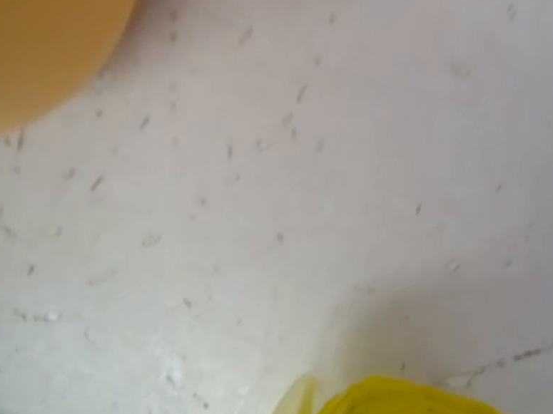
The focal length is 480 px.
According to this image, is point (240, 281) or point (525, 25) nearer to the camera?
point (525, 25)

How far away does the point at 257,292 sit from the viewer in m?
0.113

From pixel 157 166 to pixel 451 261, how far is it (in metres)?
0.066

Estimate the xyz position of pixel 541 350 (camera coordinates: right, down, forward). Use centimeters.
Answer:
(6.2, 3.1, 9.9)

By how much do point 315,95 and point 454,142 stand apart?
0.031m

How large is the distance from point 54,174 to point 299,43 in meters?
0.059

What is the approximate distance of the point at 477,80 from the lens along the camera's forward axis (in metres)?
0.097

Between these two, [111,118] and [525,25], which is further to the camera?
[111,118]

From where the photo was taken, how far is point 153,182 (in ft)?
0.379

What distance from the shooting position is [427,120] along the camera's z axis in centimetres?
10.0

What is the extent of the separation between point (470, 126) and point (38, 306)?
4.09 inches

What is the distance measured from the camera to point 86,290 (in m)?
0.123

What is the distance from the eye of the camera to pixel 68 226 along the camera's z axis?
121mm

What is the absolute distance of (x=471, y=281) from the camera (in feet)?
0.333

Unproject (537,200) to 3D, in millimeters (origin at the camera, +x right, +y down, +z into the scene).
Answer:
(57, -2, 96)

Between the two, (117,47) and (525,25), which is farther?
(117,47)

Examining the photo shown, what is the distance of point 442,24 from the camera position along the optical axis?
97 millimetres

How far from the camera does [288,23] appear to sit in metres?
0.104

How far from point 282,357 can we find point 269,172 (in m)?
0.040

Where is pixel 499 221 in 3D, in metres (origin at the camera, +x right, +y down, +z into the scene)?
(0.049, 0.003, 0.098)
